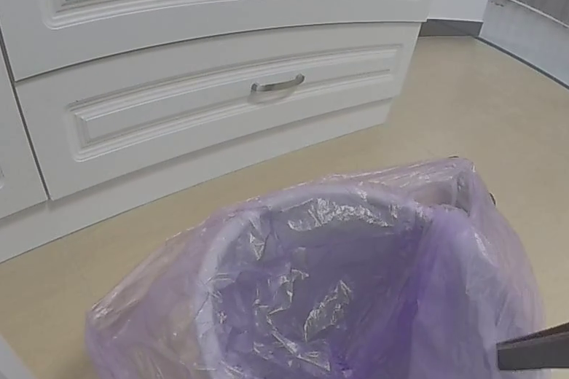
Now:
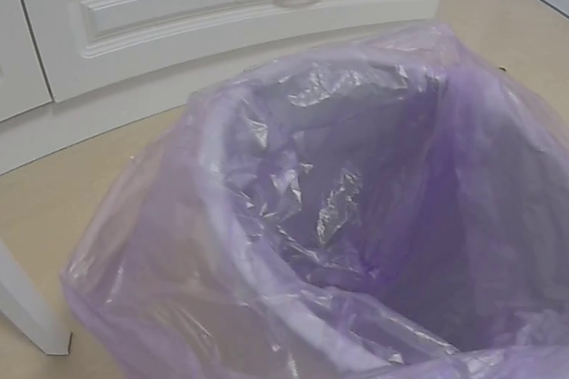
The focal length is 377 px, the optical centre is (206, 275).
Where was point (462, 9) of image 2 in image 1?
[429, 77]
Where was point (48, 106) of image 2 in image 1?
[44, 204]
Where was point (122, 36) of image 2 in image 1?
[110, 140]
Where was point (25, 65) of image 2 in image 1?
[24, 170]
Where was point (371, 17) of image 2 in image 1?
[339, 103]
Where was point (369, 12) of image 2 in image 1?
[337, 99]
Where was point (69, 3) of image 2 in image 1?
[64, 114]
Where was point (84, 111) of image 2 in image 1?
[77, 205]
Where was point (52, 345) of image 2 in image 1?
out of view
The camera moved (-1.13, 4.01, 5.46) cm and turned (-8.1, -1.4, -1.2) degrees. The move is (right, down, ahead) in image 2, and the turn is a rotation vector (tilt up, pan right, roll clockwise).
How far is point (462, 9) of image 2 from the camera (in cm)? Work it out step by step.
Same point in image 1: (429, 77)
Lens distortion: too large to triangulate
Depth ≈ 93.9 cm
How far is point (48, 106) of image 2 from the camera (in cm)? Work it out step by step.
Same point in image 1: (44, 204)
Lens distortion: too large to triangulate
Depth ≈ 45.0 cm
